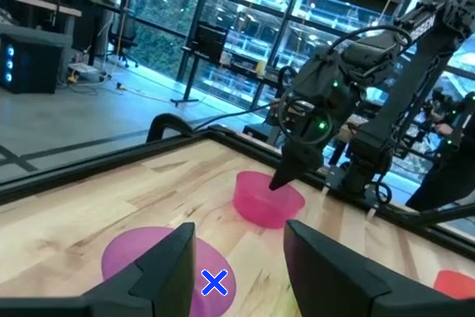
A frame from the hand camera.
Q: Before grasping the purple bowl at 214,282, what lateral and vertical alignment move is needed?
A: 0.5 centimeters left, then 14.5 centimeters down
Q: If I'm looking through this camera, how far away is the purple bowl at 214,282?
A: about 31.2 centimeters
